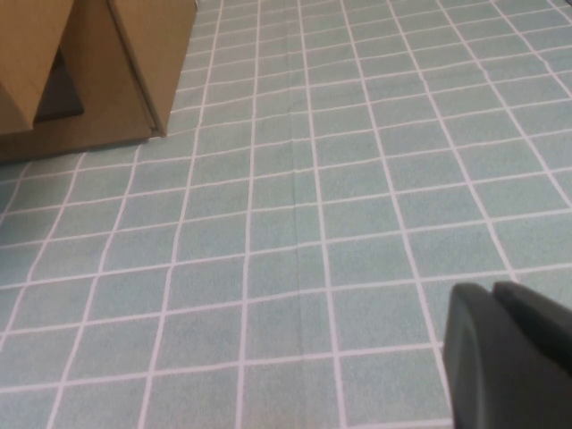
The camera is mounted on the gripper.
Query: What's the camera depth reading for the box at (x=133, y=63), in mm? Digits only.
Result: 407
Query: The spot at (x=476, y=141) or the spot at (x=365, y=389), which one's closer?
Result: spot at (x=365, y=389)
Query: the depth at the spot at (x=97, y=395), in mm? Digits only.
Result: 275
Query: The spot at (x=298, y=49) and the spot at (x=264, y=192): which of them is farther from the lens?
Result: spot at (x=298, y=49)
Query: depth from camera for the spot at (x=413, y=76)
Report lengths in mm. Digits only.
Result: 470
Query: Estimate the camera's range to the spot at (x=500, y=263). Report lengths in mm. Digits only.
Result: 297
